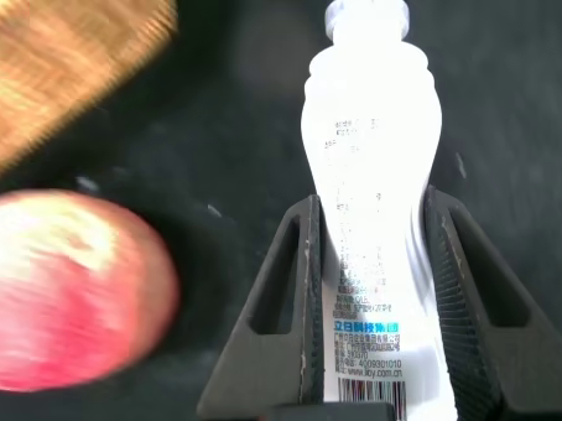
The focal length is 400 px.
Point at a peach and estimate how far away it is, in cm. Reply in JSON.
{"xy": [57, 291], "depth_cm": 11.4}
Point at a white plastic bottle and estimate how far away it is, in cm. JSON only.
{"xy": [369, 186], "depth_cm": 10.8}
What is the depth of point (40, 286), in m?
0.112
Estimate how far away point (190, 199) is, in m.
0.180
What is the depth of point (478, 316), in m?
0.079
